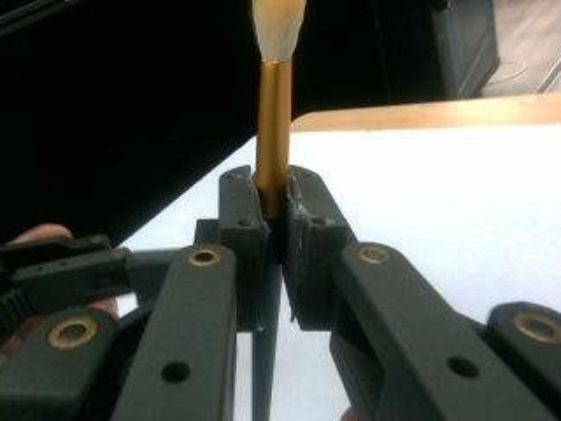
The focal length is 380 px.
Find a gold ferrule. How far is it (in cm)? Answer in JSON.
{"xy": [274, 95], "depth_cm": 9.9}
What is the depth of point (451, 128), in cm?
37.4
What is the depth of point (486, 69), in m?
1.73
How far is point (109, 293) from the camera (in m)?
0.17
